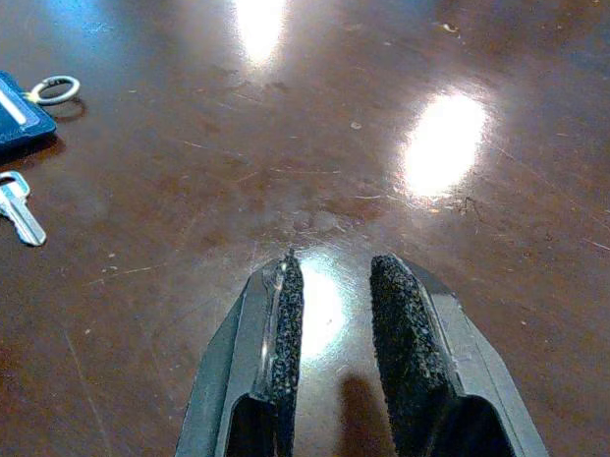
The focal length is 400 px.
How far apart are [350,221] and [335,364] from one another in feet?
0.210

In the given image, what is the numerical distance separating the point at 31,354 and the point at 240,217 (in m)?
0.084

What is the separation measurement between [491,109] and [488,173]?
0.223ft

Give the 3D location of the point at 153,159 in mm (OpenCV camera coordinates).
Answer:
(-72, -33, 188)

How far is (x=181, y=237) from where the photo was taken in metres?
0.158

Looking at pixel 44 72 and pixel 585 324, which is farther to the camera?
pixel 44 72

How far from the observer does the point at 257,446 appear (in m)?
0.069

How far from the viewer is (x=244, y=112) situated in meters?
0.221

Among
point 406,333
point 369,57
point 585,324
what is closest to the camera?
point 406,333

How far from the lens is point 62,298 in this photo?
0.135 meters

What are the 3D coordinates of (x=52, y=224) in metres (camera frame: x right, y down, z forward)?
(-0.099, -0.002, 0.156)

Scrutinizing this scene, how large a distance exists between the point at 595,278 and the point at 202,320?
153mm

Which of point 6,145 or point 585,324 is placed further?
point 6,145

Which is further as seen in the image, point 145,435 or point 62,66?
point 62,66

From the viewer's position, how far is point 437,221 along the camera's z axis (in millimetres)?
176

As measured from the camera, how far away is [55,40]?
0.256 meters

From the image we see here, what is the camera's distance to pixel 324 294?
14.7cm

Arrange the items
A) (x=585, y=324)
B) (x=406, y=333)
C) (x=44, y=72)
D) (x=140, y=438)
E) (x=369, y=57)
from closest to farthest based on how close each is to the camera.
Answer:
(x=406, y=333)
(x=140, y=438)
(x=585, y=324)
(x=44, y=72)
(x=369, y=57)

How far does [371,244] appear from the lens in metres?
0.163

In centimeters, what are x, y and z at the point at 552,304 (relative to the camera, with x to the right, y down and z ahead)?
(9.3, 2.8, 15.0)

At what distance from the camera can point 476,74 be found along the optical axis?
281 millimetres

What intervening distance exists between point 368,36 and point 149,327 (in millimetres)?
274
